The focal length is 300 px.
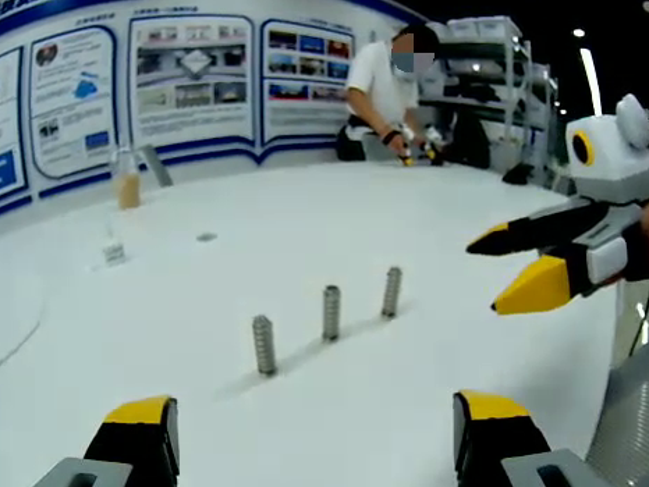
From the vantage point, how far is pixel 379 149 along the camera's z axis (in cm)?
150.5

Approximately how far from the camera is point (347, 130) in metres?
1.638

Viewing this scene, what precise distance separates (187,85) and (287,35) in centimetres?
94.0

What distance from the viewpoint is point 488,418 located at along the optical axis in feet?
0.248

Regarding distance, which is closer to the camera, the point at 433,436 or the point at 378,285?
the point at 433,436

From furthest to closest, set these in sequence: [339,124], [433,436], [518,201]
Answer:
[339,124] > [518,201] > [433,436]

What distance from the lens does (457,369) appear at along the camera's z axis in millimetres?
235

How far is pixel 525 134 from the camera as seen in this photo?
7.517 feet

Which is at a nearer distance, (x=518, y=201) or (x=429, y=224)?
(x=429, y=224)

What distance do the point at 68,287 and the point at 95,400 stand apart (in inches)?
10.18

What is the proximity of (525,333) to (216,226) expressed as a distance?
551 mm

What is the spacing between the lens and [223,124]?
203.4 centimetres

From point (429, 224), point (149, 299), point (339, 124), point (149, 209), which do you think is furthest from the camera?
point (339, 124)

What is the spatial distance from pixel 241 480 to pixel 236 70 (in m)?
2.389

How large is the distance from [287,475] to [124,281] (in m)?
0.352

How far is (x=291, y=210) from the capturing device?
2.131 feet

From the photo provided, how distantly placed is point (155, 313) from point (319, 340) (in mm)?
194

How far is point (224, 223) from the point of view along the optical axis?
1.886 ft

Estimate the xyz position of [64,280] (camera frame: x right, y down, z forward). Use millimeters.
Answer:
(-425, 53, 343)

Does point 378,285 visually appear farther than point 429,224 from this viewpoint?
No

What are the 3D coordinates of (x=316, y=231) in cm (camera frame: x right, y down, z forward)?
(-1.4, -2.2, 53.5)

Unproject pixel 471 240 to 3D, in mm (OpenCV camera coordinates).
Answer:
(288, -10, 528)

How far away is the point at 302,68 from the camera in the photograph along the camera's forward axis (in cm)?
221.7
